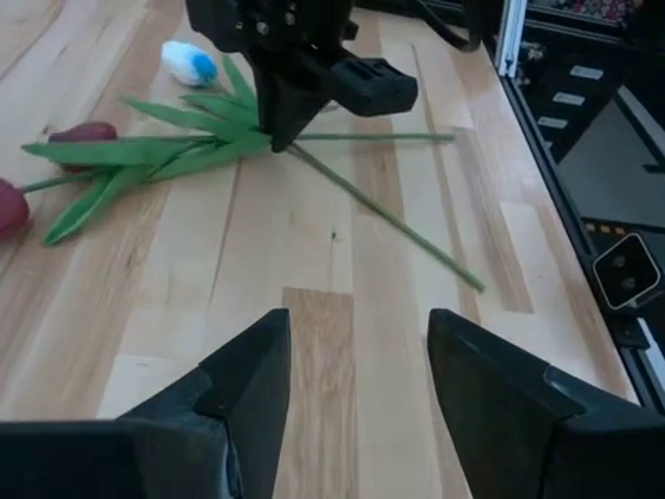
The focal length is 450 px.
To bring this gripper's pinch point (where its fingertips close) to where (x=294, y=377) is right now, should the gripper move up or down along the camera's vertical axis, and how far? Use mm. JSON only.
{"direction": "down", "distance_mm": 52}

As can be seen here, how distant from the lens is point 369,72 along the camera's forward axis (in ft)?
0.845

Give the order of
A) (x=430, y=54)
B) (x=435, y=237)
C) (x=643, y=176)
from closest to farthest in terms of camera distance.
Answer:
(x=435, y=237), (x=430, y=54), (x=643, y=176)

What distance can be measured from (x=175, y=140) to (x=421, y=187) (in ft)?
0.656

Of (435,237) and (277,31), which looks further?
(435,237)

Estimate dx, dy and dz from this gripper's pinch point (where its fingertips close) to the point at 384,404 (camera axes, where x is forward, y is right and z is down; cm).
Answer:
(14.3, 2.2, 6.7)

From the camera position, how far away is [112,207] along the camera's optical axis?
0.987 ft

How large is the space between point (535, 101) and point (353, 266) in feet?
1.739

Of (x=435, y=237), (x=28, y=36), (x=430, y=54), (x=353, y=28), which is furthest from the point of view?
(x=430, y=54)

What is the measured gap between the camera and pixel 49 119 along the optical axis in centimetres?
34.1

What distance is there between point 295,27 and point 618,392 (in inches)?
12.04

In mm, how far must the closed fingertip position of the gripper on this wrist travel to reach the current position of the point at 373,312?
183

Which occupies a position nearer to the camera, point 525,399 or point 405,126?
point 525,399

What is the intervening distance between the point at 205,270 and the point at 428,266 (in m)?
0.155

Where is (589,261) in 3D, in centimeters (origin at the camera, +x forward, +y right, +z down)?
(35.4, 20.0, 0.9)

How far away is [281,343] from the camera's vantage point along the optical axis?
0.089 meters

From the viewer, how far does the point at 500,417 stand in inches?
2.86

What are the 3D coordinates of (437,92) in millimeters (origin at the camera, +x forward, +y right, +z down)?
(486, 112, -169)

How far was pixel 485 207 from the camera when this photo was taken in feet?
1.244

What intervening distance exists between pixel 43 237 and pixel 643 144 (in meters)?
2.718

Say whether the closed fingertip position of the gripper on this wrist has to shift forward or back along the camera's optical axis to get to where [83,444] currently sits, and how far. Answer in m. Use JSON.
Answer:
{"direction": "back", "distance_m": 0.075}

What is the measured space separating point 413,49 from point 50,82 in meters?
0.389

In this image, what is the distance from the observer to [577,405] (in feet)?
0.204

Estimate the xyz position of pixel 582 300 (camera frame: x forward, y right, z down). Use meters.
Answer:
(0.333, 0.183, 0.037)

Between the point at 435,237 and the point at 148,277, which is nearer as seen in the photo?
the point at 148,277

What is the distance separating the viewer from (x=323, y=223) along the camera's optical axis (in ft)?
1.087

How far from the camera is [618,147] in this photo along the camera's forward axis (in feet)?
7.312
